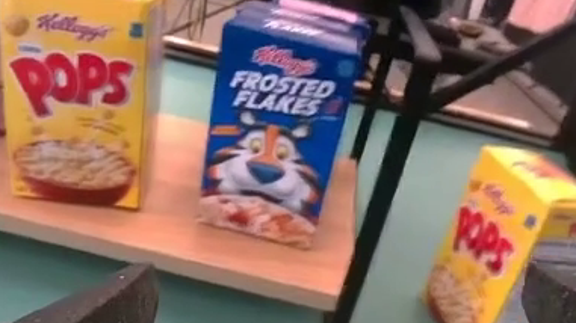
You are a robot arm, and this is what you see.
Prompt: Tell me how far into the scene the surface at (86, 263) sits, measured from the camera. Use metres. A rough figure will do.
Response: around 0.31 metres

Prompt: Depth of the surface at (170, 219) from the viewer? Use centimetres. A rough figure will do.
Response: around 28 centimetres

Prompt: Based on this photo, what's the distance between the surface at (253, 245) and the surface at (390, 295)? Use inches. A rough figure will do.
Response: around 5 inches

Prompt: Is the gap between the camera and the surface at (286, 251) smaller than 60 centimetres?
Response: yes

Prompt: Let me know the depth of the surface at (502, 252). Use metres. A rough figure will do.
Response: around 0.26 metres

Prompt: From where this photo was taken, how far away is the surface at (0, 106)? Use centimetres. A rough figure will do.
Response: around 33 centimetres

